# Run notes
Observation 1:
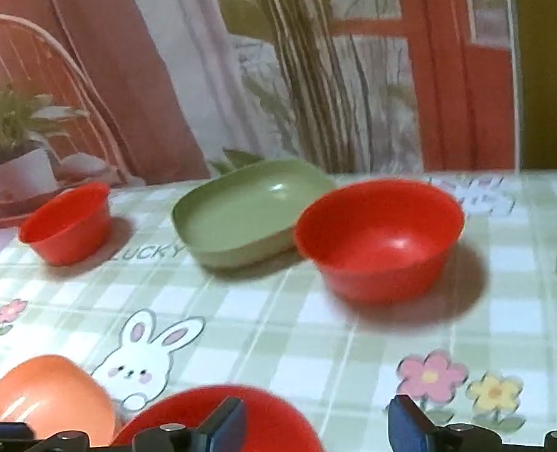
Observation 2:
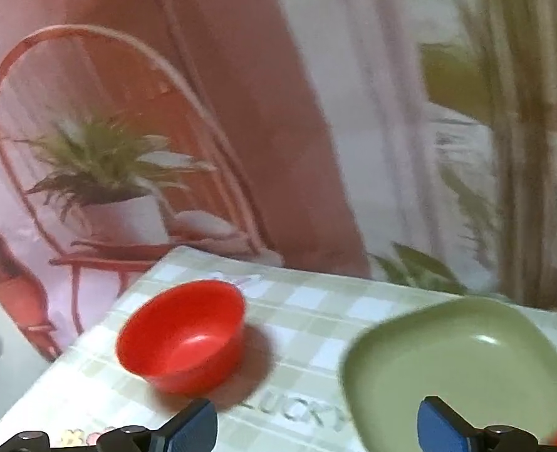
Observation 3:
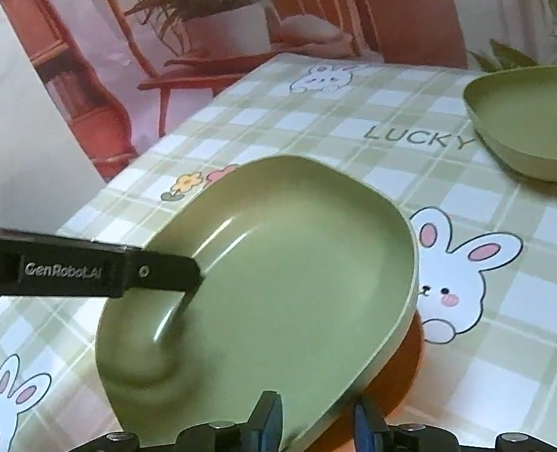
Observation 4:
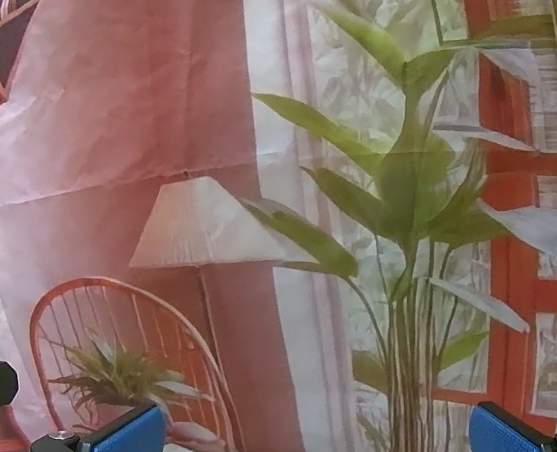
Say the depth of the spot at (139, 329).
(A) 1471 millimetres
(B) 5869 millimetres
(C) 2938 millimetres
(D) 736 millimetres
D
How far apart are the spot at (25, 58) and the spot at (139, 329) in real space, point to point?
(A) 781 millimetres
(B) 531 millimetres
B
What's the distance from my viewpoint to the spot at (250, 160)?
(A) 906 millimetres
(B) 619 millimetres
B
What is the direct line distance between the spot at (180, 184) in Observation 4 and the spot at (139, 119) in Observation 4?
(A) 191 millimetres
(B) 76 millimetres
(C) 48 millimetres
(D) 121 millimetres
D
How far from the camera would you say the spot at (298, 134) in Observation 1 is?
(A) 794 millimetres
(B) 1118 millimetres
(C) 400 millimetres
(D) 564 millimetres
D
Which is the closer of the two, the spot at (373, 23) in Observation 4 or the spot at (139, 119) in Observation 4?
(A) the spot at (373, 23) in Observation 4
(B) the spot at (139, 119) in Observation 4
A
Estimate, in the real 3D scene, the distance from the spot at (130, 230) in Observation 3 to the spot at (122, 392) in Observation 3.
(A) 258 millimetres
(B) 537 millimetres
A
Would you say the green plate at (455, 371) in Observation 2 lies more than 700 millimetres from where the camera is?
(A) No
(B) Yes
A
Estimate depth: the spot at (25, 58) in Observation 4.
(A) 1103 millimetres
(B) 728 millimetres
B
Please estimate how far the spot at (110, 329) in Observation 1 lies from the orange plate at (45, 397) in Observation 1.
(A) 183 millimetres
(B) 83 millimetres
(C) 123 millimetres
B
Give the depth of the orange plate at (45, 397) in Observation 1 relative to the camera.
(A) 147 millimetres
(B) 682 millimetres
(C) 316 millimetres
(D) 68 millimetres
C
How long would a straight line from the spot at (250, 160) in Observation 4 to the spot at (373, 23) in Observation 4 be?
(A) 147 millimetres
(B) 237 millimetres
B
